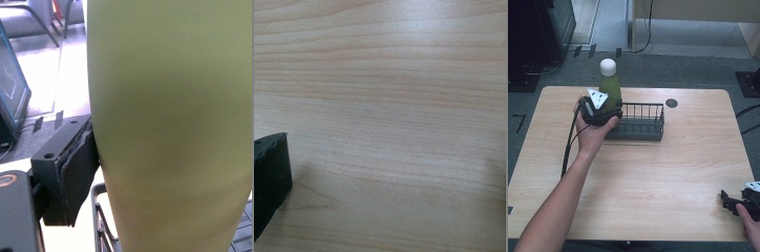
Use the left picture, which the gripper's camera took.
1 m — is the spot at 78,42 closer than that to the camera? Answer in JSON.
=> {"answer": false}
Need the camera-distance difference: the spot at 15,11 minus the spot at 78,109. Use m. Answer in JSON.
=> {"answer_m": 0.85}
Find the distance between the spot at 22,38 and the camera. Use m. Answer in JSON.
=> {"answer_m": 2.81}
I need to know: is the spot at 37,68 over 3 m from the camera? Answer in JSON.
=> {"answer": false}
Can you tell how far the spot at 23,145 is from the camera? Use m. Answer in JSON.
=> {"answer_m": 1.43}
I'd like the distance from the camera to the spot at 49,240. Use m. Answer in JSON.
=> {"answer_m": 0.26}
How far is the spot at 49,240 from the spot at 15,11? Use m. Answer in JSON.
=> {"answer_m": 2.87}
